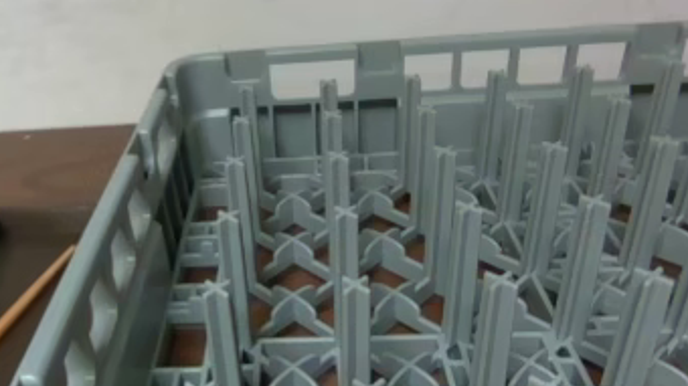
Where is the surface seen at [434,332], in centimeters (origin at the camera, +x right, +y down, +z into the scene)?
(4.4, 7.0, 34.0)

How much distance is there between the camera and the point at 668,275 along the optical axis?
0.386 m

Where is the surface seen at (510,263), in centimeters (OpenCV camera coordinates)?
(9.2, 4.1, 39.1)

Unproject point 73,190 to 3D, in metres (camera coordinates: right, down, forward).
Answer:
(-0.217, -0.002, 0.502)

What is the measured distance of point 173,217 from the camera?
40.0 centimetres

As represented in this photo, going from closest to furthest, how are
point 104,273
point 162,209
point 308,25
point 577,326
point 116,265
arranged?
point 104,273 → point 116,265 → point 577,326 → point 162,209 → point 308,25

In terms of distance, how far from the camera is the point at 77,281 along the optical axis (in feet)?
0.775

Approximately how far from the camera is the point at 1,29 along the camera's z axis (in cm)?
56.2

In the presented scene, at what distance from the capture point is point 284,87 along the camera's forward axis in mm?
487

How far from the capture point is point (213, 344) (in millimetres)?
267

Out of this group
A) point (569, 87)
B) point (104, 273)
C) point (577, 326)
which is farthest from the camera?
point (569, 87)

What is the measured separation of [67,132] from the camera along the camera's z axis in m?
0.602

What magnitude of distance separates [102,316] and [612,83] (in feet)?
1.313

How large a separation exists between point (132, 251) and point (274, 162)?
20.7 centimetres

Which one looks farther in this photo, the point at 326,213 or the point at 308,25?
the point at 308,25

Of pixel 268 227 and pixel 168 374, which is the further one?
pixel 268 227

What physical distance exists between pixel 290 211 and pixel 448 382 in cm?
17.3

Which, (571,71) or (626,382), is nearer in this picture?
(626,382)

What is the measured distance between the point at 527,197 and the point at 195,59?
243 millimetres

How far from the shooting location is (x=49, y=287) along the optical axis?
0.385 metres

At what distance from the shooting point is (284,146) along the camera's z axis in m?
0.507

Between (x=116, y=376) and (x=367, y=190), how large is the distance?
0.231 m

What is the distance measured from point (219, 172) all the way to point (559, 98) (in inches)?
9.86
